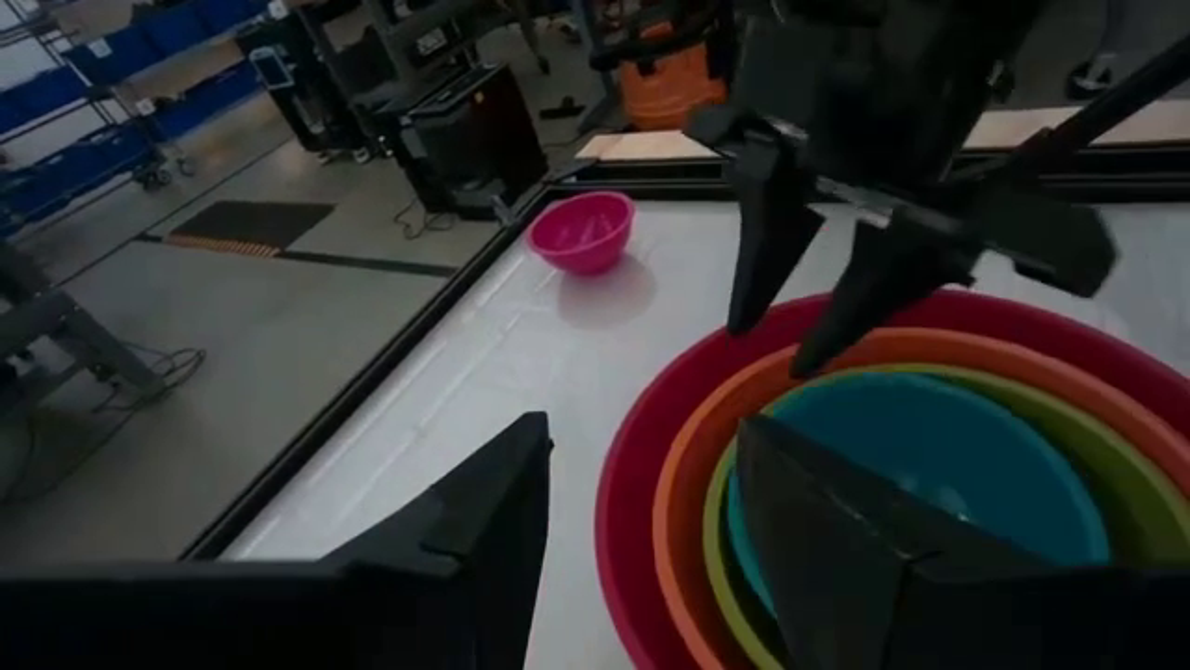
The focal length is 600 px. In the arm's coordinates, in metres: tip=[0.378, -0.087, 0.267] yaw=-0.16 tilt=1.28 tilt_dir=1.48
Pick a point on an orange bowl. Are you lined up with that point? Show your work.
Orange bowl: at (707, 419)
Spot straight below the gripper: below the image
Offset right in the image ≈ 0.012 m
Offset up in the image ≈ 0.157 m
Image right, in the arm's axes = (cos(yaw), sin(yaw)) = (cos(-0.16), sin(-0.16)) = (0.987, -0.159)
Image up, in the arm's axes = (-sin(yaw), cos(yaw)) = (0.159, 0.987)
Move = offset right × image right + offset up × image up = 0.012 × (0.987, -0.159) + 0.157 × (0.159, 0.987) = (0.037, 0.153) m
Target = tip + move = (0.378, -0.087) + (0.037, 0.153) = (0.415, 0.066) m
Distance to move = √(0.037² + 0.153²) = 0.157 m
Lined up (within 0.02 m)? 0.157 ≥ 0.02, so no
